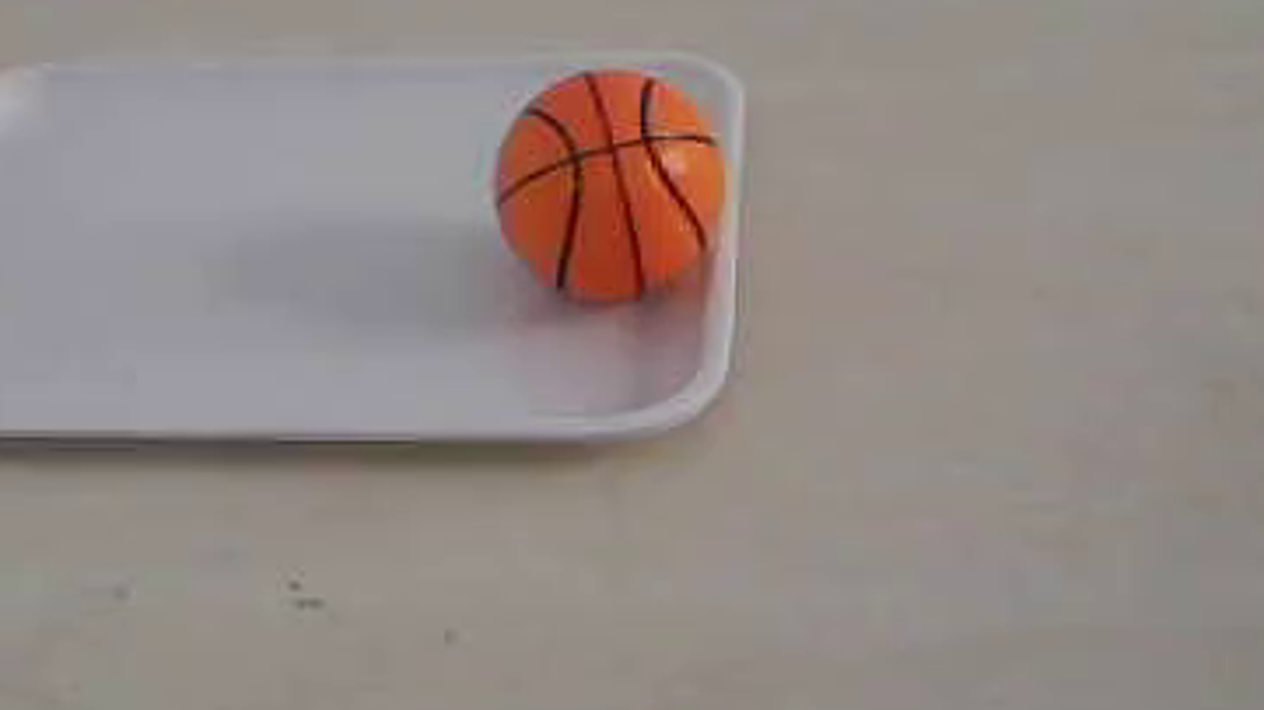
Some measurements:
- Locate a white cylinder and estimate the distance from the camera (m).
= Can't see any white cylinder.
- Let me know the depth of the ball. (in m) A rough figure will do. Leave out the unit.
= 0.42
